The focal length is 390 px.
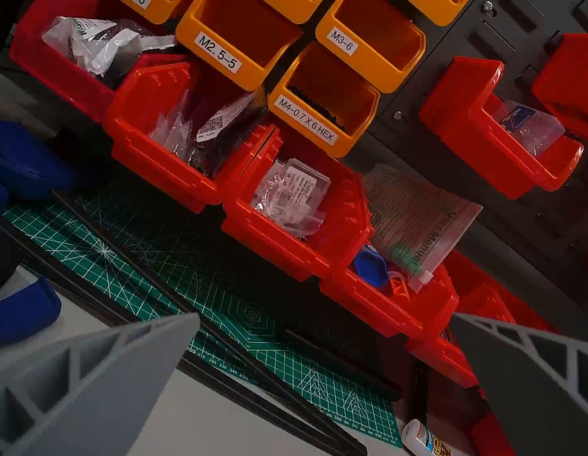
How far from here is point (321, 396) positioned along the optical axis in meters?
0.363

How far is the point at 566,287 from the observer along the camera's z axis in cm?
50.4

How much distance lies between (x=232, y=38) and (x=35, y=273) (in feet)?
0.914

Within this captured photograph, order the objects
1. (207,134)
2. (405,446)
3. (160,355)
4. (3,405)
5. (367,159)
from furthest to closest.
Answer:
(367,159) > (405,446) > (207,134) > (160,355) > (3,405)

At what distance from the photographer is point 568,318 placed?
1.725ft

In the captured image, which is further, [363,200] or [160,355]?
[363,200]

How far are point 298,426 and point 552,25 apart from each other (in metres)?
0.480

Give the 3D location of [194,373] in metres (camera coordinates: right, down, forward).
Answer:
(-0.076, 0.110, 0.296)

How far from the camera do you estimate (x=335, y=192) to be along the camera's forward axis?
1.284 ft

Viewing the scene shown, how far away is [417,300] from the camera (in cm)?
34.6

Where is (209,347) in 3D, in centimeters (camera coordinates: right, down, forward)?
(-7.1, 9.9, 32.8)

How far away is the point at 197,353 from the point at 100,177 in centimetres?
19.9

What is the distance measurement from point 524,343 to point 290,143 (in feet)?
1.163

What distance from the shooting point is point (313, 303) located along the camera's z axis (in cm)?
48.4

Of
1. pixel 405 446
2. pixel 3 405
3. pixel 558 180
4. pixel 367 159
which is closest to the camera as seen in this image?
pixel 3 405

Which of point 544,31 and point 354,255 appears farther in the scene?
point 544,31

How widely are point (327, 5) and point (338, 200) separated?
195mm

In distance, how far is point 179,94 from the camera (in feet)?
1.149

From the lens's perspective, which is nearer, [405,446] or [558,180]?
[558,180]

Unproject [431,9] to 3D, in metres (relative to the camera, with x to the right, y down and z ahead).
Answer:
(0.119, -0.190, 0.316)

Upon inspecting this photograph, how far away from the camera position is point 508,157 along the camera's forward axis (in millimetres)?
284

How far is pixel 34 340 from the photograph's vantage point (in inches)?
9.37

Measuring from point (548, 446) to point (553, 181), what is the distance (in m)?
0.283
